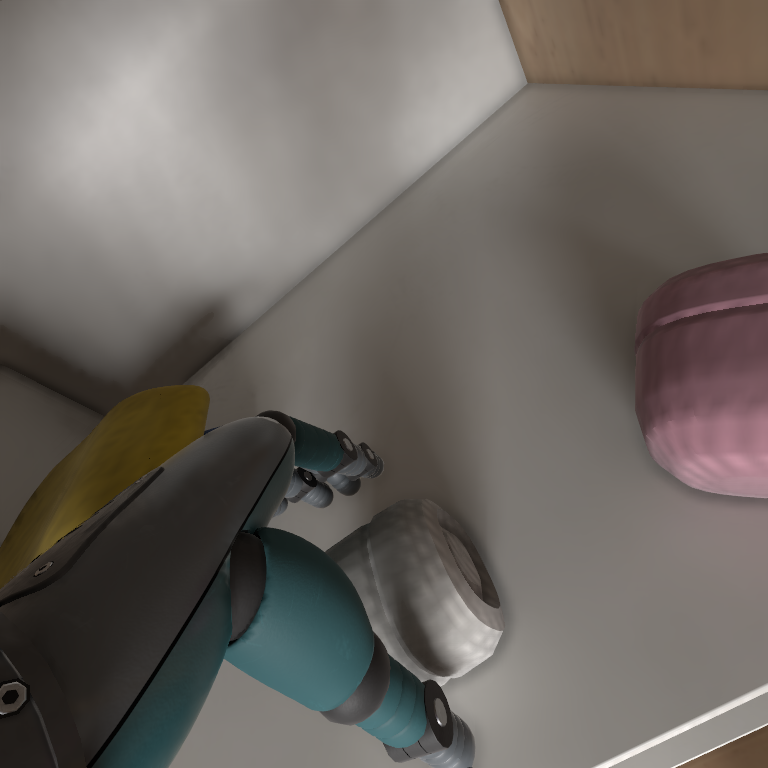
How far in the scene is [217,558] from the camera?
82 mm

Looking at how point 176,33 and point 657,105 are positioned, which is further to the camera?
point 176,33

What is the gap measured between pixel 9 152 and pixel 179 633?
1.799 ft

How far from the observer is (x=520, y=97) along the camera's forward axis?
0.48 metres

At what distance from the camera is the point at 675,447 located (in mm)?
140

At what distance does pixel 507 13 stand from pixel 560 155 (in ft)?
0.69

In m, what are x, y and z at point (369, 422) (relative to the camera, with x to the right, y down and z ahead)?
(-0.011, 0.029, 0.310)

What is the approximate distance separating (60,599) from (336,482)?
15.4cm

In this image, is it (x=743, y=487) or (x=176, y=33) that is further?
(x=176, y=33)

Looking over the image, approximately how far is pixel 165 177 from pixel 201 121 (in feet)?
0.24

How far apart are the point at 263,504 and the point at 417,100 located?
518 mm

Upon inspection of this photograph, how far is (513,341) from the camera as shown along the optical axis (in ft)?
0.89

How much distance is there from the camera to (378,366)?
1.126 ft

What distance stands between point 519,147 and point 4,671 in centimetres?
49.1

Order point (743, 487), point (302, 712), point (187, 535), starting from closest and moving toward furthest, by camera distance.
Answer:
point (187, 535) → point (743, 487) → point (302, 712)

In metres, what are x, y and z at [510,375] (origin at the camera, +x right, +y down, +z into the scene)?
(0.080, -0.005, 0.256)

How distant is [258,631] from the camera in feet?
0.28

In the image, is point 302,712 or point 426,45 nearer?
point 302,712

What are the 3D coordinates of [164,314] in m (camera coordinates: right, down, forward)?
(-0.290, -0.092, 0.537)

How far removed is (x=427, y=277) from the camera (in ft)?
1.24

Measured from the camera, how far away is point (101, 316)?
1.699 ft

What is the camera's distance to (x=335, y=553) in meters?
0.19

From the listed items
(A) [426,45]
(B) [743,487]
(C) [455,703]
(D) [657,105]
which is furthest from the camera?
(A) [426,45]
